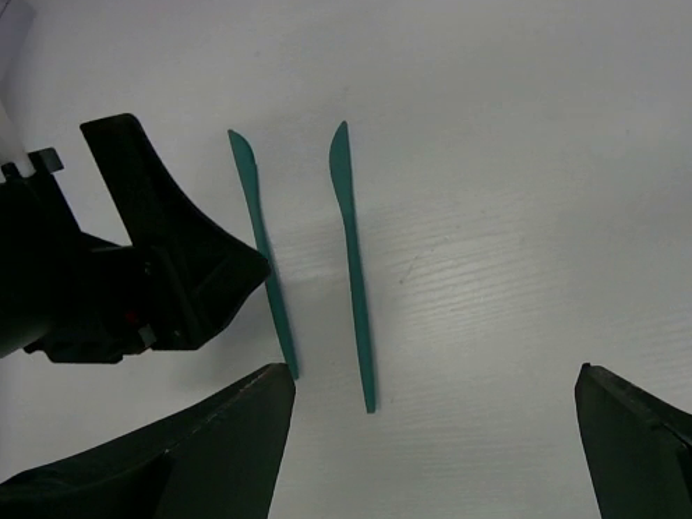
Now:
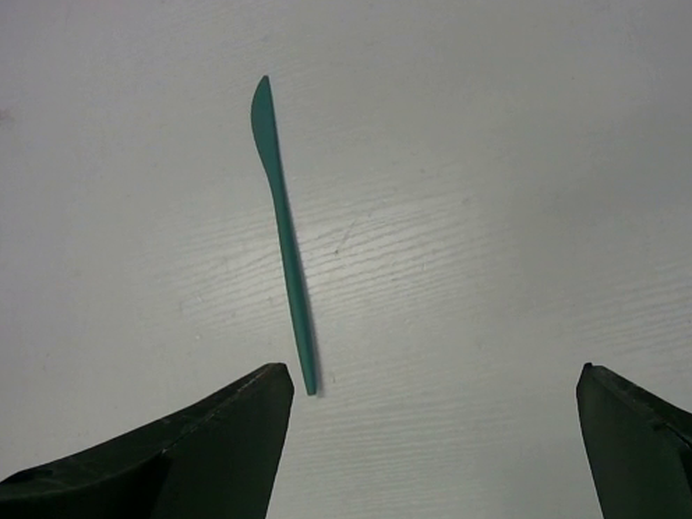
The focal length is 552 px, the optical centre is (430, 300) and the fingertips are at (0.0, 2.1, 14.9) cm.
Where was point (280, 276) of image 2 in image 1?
[348, 303]
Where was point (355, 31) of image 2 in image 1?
[428, 83]
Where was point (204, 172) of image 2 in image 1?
[284, 205]
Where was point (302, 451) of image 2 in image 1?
[356, 466]
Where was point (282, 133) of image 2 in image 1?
[356, 172]
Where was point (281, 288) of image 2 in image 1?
[348, 313]
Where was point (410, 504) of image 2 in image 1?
out of view
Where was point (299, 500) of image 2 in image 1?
[351, 512]
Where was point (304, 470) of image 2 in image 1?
[358, 485]
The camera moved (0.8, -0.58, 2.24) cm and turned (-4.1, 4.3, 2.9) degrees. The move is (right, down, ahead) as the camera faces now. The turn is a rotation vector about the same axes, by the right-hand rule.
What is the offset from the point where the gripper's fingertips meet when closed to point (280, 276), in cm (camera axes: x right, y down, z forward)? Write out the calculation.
Match in image 1: (348, 303)
Lens distortion: small
Without the rotation = (348, 303) rotated by (4.1, -4.3, -2.9) degrees = (304, 268)
Parallax in x = 304 - 280 = 24 px
Pixels from centre = 304 - 430 = -126 px
Depth = (focal length * move right - pixels from centre * move ahead) / parallax = (552 * 0.8 - (-126) * 2.24) / 24 = (441.6 - (-282.24)) / 24 = 723.84 / 24 = 30.2 cm
Right of the camera = (x - centre x) * depth / focal length = (280 - 430) * 30.2 / 552 = -8.2 cm
Down from the camera = (y - centre y) * depth / focal length = (276 - 300) * 30.2 / 552 = -1.3 cm
From the fingertips = (right, down, depth) - fingertips = (-8.2, -1.3, 30.2) - (0.0, 2.1, 14.9) = (-8.2, -3.4, 15.3) cm
Would the fingertips close on that exact spot? no
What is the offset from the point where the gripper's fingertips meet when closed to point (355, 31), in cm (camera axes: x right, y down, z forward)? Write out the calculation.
Match in image 1: (428, 83)
Lens distortion: small, but the point shifts too little to triangulate reliably
Depth: about 30.9 cm
Right of the camera: about -4.3 cm
Down from the camera: about -15.2 cm
From the fingertips = (right, down, depth) - fingertips = (-4.3, -15.2, 30.9) - (0.0, 2.1, 14.9) = (-4.3, -17.3, 16.0) cm
Would the fingertips close on that exact spot? no
